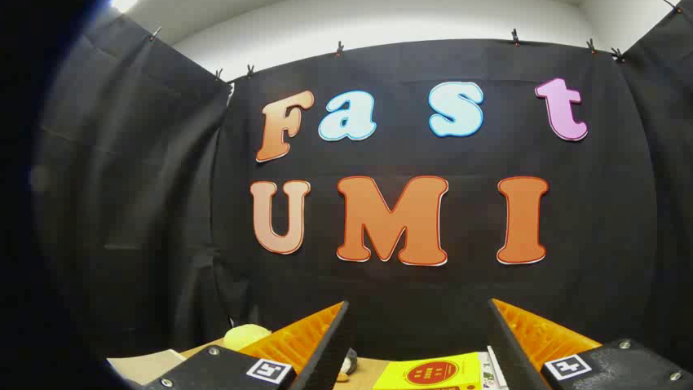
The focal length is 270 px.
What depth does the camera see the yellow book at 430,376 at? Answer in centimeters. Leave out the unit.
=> 46.4
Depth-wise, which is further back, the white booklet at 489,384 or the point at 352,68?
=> point at 352,68
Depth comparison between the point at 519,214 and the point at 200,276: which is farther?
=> point at 200,276
